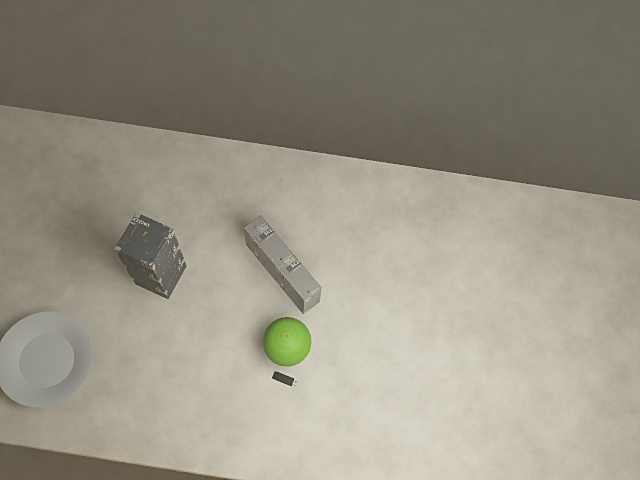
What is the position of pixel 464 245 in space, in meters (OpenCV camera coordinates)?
(0.263, 0.010, 1.444)

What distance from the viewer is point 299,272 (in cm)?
132.2

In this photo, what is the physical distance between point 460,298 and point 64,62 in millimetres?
1428

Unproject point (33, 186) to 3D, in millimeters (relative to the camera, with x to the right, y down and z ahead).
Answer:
(-525, -98, 1453)

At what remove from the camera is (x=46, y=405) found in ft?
4.257

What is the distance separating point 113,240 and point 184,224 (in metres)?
0.129

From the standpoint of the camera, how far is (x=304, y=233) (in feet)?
4.727

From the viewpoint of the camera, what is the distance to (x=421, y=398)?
134.4cm

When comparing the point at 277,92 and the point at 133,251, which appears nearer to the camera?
the point at 133,251

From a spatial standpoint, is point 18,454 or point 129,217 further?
point 18,454

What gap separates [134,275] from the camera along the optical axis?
1331 millimetres

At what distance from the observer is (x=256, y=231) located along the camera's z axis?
1344 millimetres

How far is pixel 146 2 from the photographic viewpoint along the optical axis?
7.664 feet

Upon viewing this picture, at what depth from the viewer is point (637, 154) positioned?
2.221 m

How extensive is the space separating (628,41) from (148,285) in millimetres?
1704

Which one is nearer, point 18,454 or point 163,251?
point 163,251

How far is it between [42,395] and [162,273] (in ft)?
0.944
